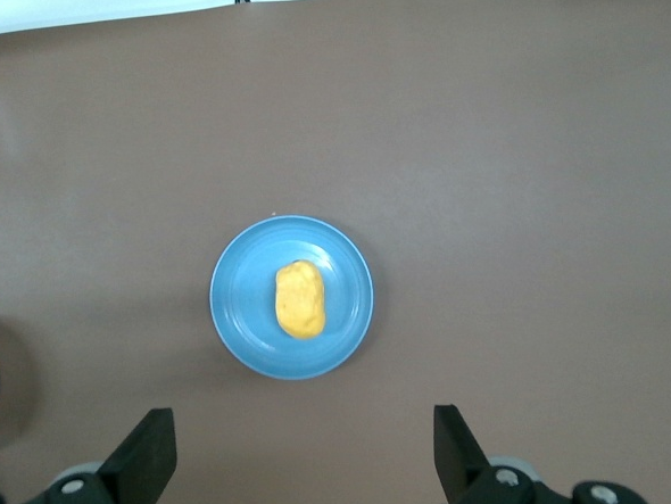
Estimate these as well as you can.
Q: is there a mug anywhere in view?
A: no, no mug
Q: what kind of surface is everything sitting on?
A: plain grey-brown, smooth surface
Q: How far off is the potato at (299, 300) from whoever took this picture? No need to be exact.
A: 50 centimeters
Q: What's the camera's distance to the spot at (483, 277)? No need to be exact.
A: 55 centimeters
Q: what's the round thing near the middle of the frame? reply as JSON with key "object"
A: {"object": "blue plate"}
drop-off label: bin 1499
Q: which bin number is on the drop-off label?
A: 1499
